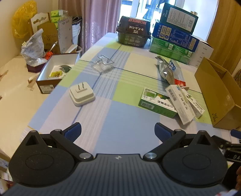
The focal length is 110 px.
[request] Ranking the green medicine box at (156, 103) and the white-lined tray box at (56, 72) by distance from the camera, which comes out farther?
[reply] white-lined tray box
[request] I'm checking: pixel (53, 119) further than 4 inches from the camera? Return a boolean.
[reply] True
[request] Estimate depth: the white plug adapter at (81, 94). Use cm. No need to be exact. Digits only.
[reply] 28
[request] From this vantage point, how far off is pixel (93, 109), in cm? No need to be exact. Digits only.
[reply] 29
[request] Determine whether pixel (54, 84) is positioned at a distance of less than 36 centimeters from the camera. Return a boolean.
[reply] False
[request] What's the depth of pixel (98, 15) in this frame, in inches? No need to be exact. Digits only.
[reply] 49
